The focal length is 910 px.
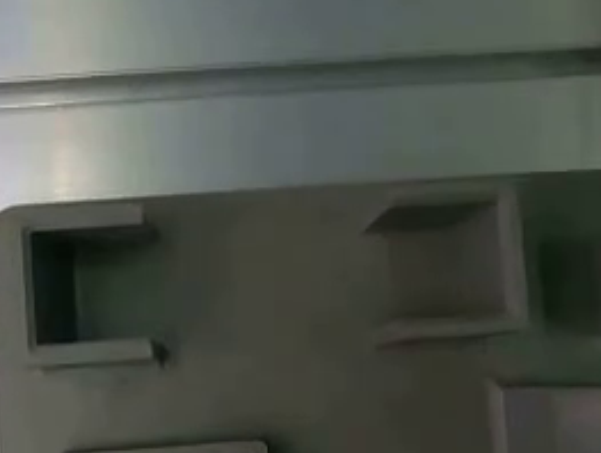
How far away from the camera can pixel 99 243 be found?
0.244m

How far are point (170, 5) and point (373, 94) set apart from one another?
0.066 metres

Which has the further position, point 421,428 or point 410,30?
point 410,30

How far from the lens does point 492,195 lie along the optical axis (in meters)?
0.230

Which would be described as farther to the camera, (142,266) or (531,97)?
(531,97)

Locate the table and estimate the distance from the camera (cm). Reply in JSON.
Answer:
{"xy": [195, 24], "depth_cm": 27.4}

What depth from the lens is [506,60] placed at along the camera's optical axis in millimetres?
283

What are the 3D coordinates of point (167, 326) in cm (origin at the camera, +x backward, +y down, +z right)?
(-25.4, 2.8, -3.8)

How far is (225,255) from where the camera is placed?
258 mm

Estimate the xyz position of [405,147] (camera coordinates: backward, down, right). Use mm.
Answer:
(-274, -23, 31)

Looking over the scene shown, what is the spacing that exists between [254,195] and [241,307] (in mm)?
32

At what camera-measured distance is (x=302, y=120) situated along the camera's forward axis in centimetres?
27.2

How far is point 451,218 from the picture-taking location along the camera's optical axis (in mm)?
251

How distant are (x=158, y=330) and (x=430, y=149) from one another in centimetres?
9.6

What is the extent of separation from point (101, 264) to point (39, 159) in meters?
0.037

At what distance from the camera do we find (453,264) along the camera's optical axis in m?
0.265

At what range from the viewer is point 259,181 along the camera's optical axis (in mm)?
268

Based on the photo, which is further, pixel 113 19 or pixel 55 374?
pixel 113 19
